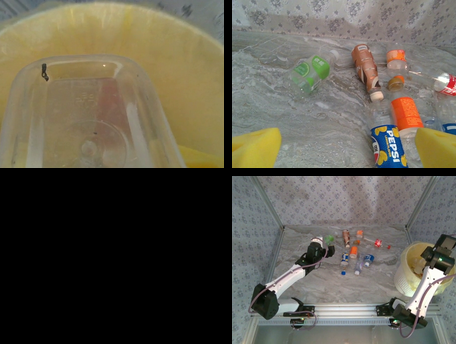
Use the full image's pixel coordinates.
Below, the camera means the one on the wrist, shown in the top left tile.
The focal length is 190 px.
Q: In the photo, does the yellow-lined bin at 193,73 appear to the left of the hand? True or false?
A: false
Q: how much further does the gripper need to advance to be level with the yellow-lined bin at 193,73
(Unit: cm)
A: 10.3 cm
